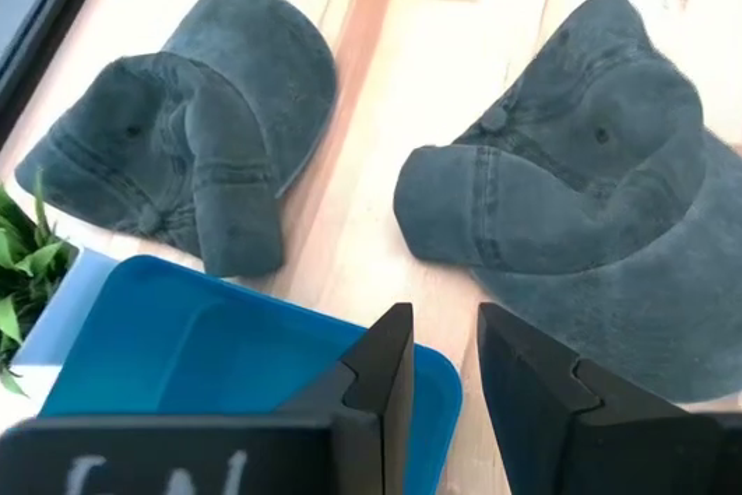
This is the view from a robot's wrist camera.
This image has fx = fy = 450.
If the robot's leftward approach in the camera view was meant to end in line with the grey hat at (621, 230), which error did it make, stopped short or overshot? Overshot
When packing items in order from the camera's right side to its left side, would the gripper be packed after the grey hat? Yes
